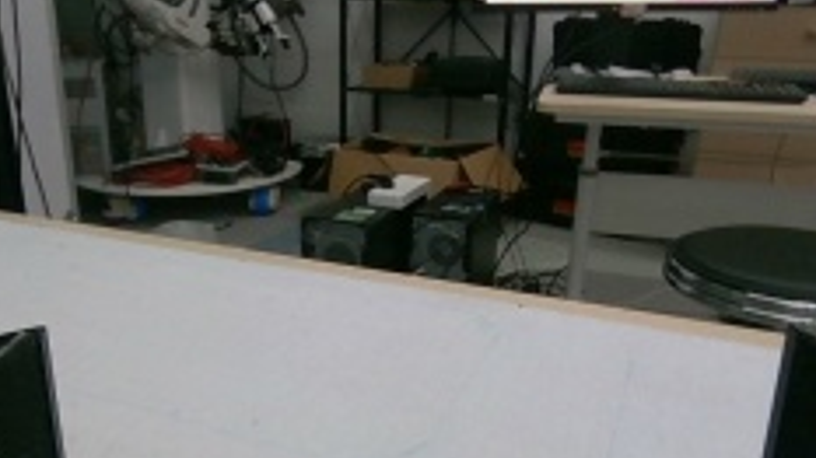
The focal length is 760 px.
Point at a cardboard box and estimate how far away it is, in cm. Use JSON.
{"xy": [457, 162], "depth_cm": 255.7}
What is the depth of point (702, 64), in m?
2.334
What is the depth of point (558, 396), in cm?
35.2
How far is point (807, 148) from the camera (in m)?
2.108
